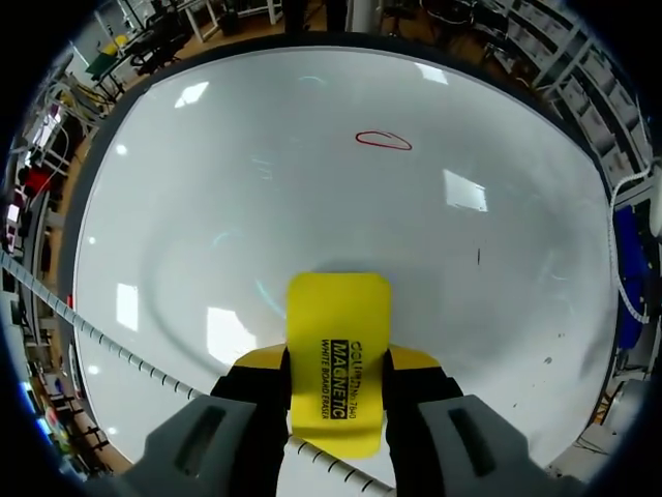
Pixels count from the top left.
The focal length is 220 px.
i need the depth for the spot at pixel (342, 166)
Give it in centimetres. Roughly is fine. about 14 centimetres
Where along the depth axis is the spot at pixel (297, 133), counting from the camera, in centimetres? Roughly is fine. about 14 centimetres
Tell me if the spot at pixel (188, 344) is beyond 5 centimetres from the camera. yes
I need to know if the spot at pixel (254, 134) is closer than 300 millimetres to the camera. yes
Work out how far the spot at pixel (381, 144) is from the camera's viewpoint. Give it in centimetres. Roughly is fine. about 14 centimetres
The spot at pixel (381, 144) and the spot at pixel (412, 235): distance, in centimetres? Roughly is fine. about 7 centimetres
